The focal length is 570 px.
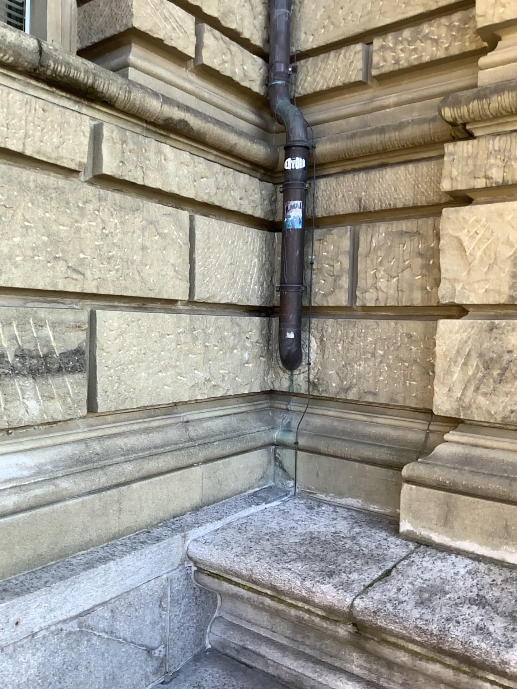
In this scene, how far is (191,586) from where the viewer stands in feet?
8.47

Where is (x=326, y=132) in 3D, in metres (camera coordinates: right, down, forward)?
(0.39, -1.18, 3.27)

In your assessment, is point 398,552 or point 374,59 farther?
point 374,59

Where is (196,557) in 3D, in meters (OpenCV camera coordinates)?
(-0.26, 0.96, 2.48)

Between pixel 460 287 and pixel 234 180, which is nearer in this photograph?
pixel 460 287

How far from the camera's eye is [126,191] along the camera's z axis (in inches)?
100

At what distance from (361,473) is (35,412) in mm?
1651

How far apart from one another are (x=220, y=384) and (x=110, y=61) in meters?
1.69

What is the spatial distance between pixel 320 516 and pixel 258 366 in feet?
3.18

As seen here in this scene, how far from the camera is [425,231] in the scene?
2.86 meters

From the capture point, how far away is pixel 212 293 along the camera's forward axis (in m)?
3.04

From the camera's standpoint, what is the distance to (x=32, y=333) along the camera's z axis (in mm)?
2158

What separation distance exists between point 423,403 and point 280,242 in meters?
1.22

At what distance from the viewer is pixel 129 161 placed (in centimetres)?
254

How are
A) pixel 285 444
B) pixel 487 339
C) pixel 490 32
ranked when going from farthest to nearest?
1. pixel 285 444
2. pixel 490 32
3. pixel 487 339

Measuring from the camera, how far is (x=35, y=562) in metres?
2.09

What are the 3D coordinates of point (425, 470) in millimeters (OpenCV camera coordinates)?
(757, 604, 2566)

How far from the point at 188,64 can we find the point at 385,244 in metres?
1.38

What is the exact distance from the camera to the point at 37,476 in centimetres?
215

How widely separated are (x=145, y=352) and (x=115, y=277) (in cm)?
39

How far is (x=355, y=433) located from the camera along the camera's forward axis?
3.03 meters

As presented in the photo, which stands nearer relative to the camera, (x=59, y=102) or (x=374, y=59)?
(x=59, y=102)

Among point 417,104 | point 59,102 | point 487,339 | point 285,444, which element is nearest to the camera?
point 59,102
